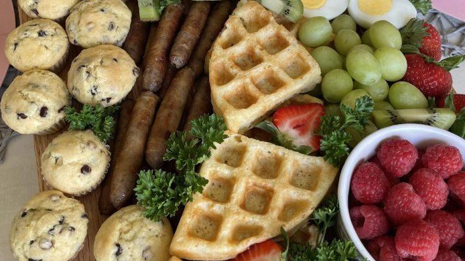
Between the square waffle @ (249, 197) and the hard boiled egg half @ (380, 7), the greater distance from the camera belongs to the hard boiled egg half.
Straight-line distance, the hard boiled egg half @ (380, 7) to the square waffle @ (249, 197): 0.171 m.
